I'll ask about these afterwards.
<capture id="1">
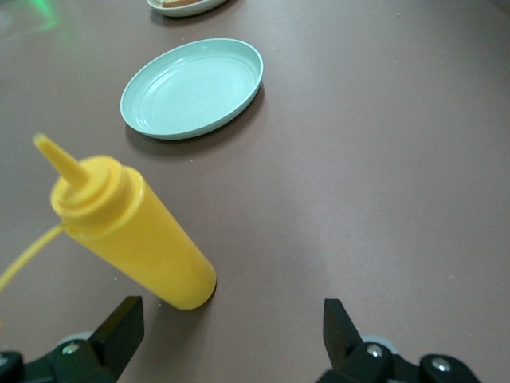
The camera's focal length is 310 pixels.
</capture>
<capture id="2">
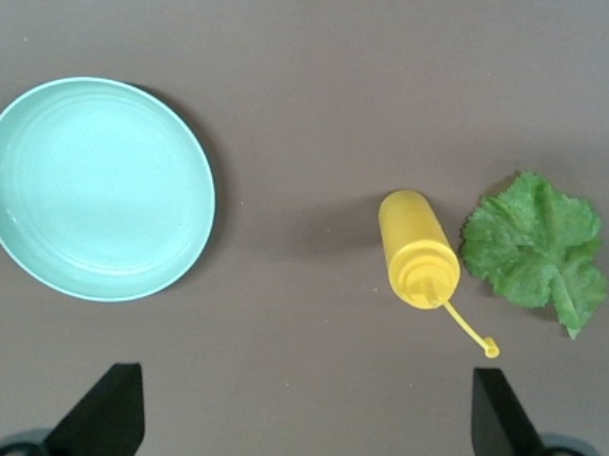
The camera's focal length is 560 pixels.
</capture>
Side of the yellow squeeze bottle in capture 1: left.
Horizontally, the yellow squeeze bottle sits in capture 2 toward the right.
